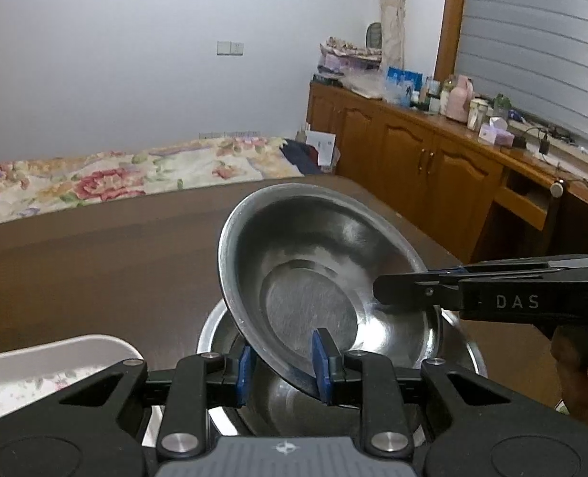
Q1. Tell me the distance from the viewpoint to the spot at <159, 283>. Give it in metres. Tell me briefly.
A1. The spot at <159, 283> sits about 0.31 m away.

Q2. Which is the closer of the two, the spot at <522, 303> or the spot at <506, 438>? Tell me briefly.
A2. Going with the spot at <506, 438>.

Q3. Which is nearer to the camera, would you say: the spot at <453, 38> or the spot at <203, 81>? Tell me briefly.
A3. The spot at <453, 38>, by the look of it.

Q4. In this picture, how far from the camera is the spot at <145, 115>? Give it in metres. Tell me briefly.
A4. The depth is 1.93 m.

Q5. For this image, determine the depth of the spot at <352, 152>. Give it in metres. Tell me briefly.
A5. 2.01 m.

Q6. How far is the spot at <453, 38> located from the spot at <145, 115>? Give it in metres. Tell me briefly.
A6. That's roughly 1.87 m.

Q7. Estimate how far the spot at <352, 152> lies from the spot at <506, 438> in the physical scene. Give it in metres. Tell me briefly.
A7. 2.05 m

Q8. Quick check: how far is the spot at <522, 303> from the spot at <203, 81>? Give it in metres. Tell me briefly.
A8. Straight line: 2.21 m.

